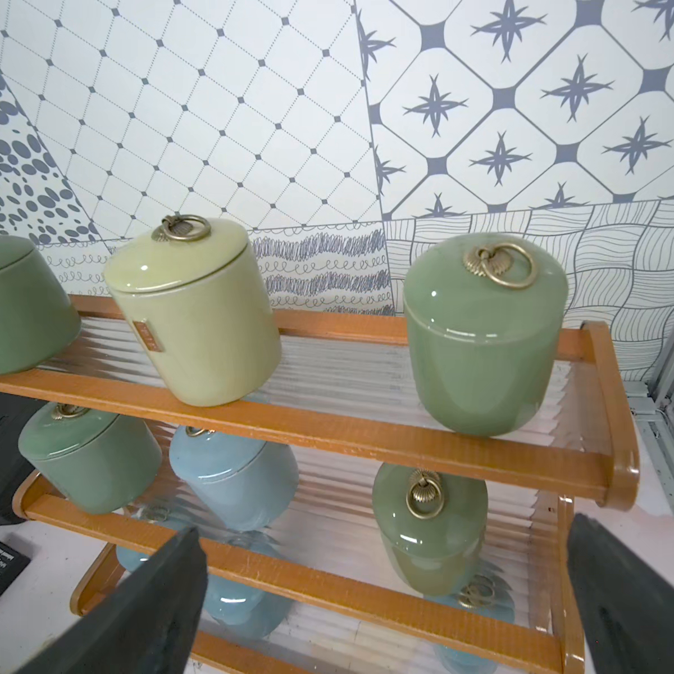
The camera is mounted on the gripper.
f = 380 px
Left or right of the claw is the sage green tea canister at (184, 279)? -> Left.
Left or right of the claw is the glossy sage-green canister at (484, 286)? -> Right.
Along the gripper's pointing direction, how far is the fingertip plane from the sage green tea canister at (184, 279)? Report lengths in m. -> 0.119 m.
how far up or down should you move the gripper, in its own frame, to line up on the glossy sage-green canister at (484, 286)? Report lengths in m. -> 0.033 m up.
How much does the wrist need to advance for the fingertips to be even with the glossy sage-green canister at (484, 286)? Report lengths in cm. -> 8.6 cm.
